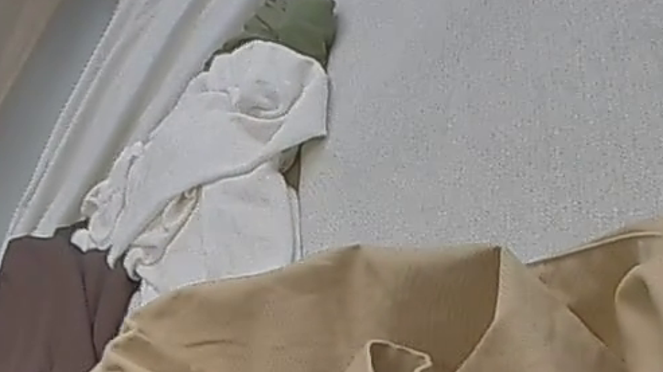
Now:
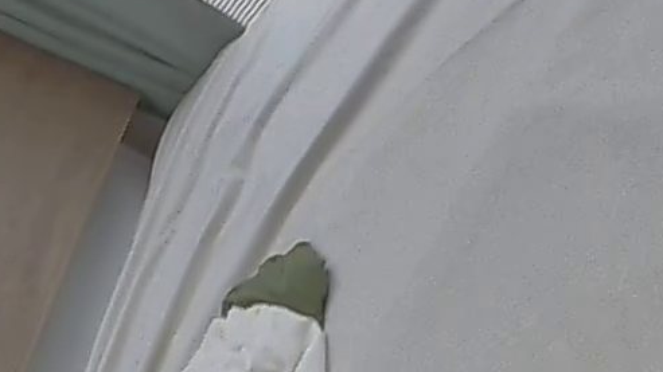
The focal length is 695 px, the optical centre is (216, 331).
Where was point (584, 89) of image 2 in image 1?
out of view
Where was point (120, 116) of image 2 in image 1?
out of view
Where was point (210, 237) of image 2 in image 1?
[195, 10]
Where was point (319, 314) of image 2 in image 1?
[322, 56]
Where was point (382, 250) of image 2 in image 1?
out of view
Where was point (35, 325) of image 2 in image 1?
out of view
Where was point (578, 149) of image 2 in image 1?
out of view
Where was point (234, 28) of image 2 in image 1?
out of view
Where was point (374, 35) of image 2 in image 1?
out of view
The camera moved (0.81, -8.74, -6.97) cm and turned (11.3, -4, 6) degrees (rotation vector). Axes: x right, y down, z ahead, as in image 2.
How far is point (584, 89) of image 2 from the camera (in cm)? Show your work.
Same point in image 1: out of view, so can't triangulate
Depth by eye: about 36.3 cm
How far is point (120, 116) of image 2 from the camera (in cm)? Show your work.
Same point in image 1: out of view, so can't triangulate
Depth by eye: about 141.7 cm
